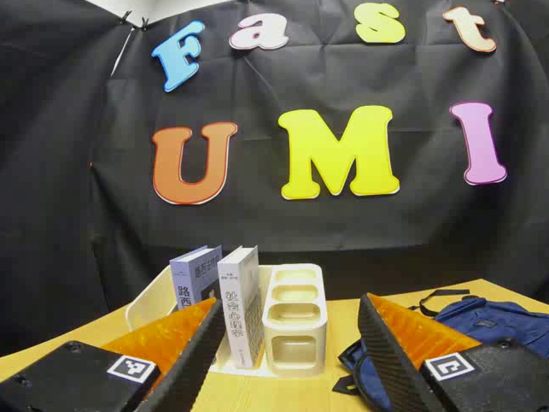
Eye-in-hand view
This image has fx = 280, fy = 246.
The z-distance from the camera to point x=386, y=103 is 27.5in.
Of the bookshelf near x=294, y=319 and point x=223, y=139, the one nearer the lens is the bookshelf near x=294, y=319.
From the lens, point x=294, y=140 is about 29.3in away.
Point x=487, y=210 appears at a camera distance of 25.1in.
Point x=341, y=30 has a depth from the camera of 28.5in.
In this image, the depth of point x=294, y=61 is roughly 29.9in.
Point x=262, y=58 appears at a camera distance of 30.8in.
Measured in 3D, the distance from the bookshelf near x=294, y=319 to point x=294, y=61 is 32.2in.
